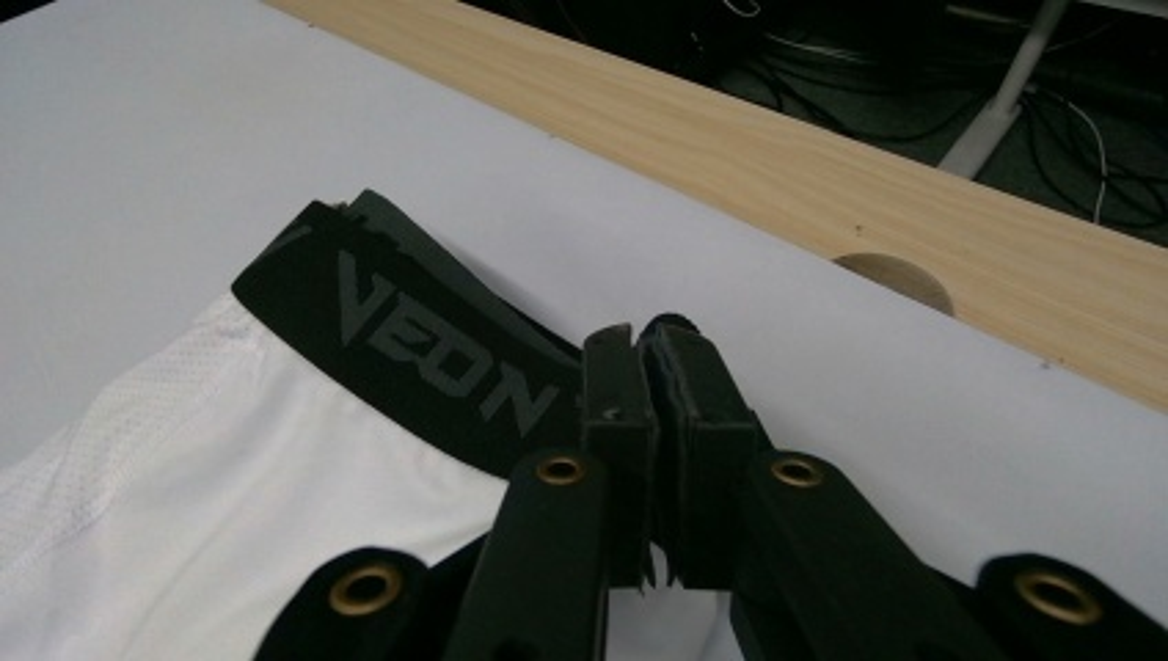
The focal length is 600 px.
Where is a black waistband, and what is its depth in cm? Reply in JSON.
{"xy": [353, 287], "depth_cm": 15.7}
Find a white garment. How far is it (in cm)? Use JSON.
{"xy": [230, 472], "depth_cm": 17.3}
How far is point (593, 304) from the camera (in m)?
0.20
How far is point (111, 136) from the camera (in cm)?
30.3
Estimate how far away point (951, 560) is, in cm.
14.4
